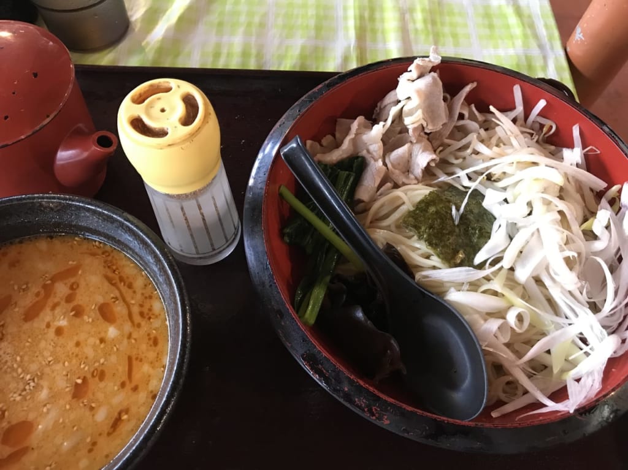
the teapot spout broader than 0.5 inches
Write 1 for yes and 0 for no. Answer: 1
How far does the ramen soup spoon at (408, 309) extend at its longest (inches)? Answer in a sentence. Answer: At its longest, the ramen soup spoon at (408, 309) measures roughly 6.4 inches.
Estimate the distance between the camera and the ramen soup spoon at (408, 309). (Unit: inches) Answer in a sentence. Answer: Relative to the camera, the ramen soup spoon at (408, 309) sits at a depth of 13.9 inches.
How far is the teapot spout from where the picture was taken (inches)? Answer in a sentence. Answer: By my estimate, the teapot spout is 13.8 inches from the camera.
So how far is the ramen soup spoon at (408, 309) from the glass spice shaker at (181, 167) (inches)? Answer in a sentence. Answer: The straight-line distance between the ramen soup spoon at (408, 309) and the glass spice shaker at (181, 167) is 5.2 inches.
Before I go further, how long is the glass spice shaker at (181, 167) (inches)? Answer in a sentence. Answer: The real-world length of the glass spice shaker at (181, 167) comes to approximately 3.5 inches.
